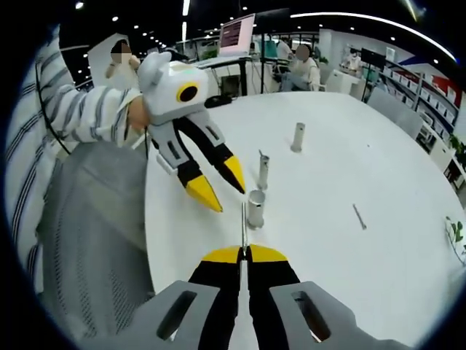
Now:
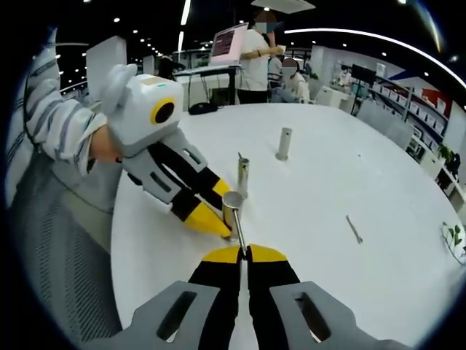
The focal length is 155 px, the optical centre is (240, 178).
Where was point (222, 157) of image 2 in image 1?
[242, 151]
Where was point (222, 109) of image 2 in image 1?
[236, 101]
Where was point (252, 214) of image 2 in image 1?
[271, 202]
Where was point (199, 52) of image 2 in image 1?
[204, 40]
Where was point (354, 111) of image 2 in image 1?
[366, 95]
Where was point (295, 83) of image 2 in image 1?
[306, 68]
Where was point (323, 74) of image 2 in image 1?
[333, 58]
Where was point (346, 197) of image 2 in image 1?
[355, 187]
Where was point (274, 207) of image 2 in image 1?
[291, 196]
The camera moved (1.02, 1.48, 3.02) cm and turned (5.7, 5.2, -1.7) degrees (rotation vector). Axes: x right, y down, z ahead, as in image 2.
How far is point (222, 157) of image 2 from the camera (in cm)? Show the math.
Match in image 1: (242, 151)
Lens distortion: small
Without the rotation = (242, 151) rotated by (-5.7, -5.2, 1.7) degrees = (229, 166)
Shift in y = 166 - 157 = 9 px, too small to triangulate
Estimated depth: about 30.2 cm
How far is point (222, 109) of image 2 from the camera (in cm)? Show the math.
Match in image 1: (236, 101)
Lens distortion: too large to triangulate
Estimated depth: about 55.6 cm
